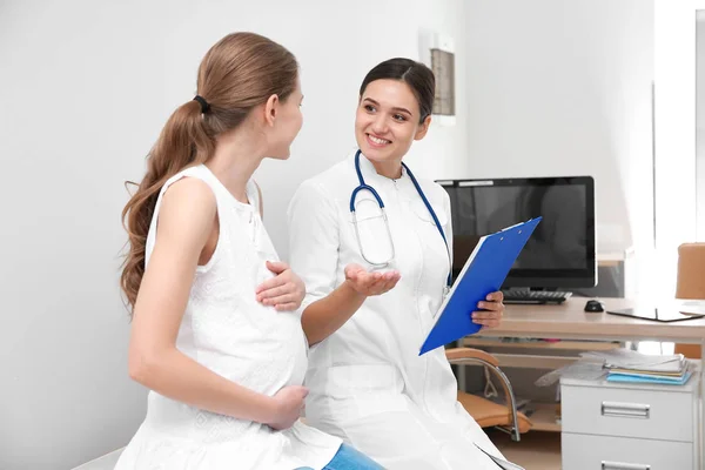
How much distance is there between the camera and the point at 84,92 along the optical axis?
6.12 ft

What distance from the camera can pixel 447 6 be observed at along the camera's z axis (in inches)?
166

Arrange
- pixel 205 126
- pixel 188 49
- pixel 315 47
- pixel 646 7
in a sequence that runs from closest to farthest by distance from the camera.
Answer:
pixel 205 126 < pixel 188 49 < pixel 315 47 < pixel 646 7

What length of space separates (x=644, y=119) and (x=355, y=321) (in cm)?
312

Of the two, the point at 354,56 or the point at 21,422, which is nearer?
the point at 21,422

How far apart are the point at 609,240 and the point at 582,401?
1918 millimetres

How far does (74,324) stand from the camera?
186 centimetres

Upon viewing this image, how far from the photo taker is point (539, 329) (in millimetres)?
2771

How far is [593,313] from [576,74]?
76.2 inches

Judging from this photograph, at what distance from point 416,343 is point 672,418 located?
1.09 m

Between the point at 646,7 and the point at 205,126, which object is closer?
the point at 205,126

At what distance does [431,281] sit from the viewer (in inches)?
80.7

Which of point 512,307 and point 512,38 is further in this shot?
point 512,38

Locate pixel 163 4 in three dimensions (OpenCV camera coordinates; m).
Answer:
(-0.45, -0.55, 2.13)

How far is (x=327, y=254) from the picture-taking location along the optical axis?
1.95 metres

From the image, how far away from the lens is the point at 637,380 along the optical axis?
2.69m

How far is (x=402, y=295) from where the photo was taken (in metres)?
2.00

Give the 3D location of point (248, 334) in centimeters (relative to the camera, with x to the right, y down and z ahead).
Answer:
(-16, 15, 138)

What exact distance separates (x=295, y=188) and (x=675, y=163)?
9.07ft

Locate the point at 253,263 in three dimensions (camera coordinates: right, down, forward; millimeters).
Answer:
(-159, 46, 1421)

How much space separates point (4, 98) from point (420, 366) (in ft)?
3.38

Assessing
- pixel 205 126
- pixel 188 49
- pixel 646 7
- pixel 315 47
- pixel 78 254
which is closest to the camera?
pixel 205 126

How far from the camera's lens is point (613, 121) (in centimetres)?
450
